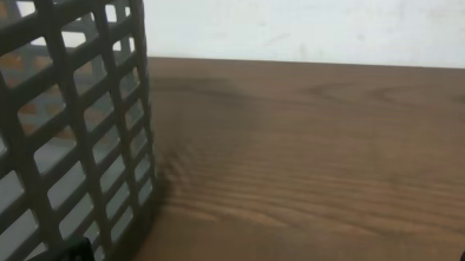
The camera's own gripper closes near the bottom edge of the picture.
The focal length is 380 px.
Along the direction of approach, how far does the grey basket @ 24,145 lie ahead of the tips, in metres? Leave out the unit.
0.071
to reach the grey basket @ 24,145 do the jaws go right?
Nope
